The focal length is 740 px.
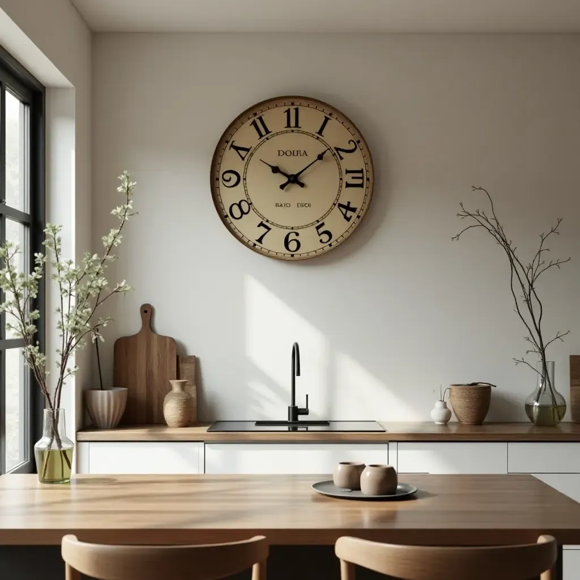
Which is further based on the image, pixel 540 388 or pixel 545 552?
pixel 540 388

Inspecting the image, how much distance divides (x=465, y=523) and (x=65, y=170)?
101 inches

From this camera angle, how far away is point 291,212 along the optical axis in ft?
12.5

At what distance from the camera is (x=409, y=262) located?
12.6 ft

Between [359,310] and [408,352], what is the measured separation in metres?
0.33

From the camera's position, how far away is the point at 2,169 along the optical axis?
3.00 metres

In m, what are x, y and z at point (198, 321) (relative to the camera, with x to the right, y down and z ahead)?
(-0.48, 0.16, 3.83)

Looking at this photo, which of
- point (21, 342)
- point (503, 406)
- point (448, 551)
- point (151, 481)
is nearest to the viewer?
point (448, 551)

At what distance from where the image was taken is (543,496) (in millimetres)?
2045

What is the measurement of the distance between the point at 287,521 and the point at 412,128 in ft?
8.56

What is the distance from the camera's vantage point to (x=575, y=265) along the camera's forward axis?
383cm

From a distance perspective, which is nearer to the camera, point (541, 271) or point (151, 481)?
point (151, 481)

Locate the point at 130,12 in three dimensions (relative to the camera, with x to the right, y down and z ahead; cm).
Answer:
(-79, -137, 363)

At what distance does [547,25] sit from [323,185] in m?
1.40

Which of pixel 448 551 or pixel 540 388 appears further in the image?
pixel 540 388

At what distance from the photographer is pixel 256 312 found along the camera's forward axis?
3.84 metres

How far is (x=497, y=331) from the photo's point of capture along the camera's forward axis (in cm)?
382

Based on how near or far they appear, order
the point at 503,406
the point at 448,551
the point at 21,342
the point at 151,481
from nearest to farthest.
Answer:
the point at 448,551 < the point at 151,481 < the point at 21,342 < the point at 503,406

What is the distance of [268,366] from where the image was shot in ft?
12.5

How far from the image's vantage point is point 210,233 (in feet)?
12.6

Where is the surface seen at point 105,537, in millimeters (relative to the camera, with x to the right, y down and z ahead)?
(-429, 575, 1710)

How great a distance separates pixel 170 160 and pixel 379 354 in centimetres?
149

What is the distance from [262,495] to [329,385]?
1782mm
